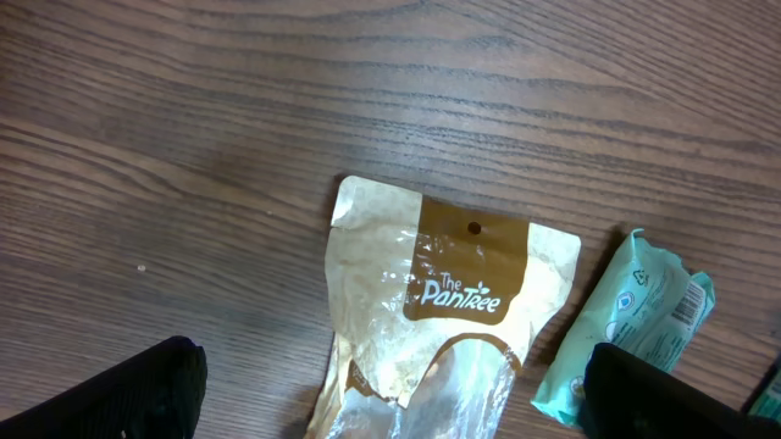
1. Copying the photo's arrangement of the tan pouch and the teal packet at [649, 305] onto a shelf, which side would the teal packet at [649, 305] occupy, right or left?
Right.
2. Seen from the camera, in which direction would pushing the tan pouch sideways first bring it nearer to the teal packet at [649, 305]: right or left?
Right.
